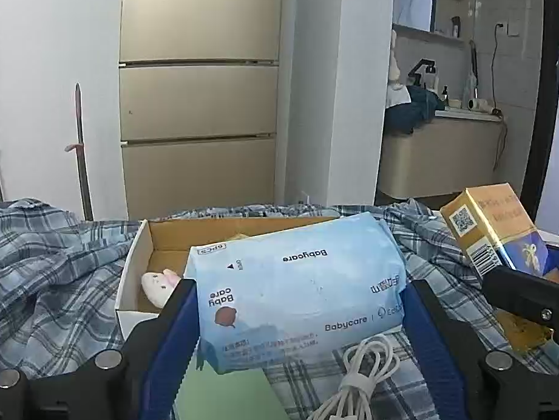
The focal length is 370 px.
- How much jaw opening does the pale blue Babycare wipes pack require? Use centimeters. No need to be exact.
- approximately 4 centimeters
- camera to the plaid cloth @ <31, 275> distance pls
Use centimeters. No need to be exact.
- approximately 29 centimeters
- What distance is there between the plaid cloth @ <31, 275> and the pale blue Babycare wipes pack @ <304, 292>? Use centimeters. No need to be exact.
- approximately 33 centimeters
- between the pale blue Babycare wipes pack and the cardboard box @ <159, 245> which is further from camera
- the cardboard box
